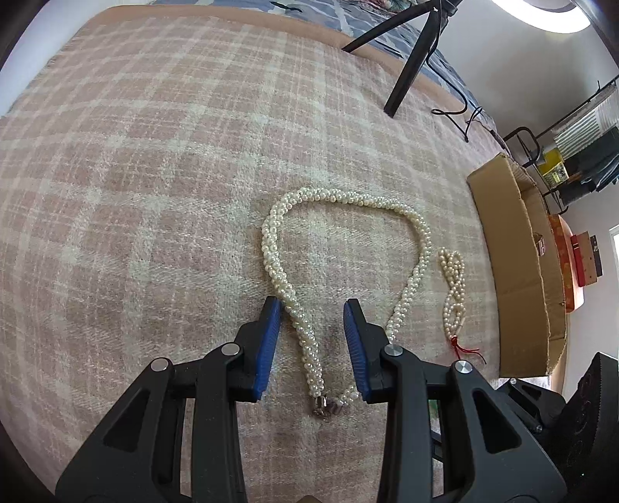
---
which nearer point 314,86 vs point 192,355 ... Point 192,355
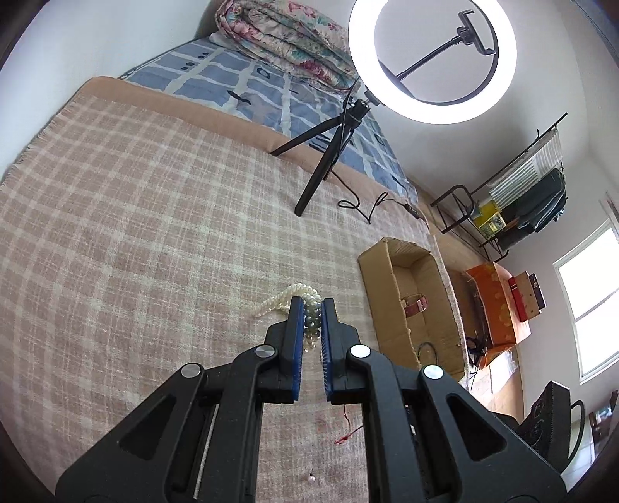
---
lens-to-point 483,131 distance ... 1489 mm
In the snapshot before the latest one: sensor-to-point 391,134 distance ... 211 mm
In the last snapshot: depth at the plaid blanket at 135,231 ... 209 mm
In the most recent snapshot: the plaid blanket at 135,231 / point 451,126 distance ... 2082 mm
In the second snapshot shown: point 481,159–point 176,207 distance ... 2448 mm
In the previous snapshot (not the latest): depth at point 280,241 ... 133 mm
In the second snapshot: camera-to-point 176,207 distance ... 256 mm
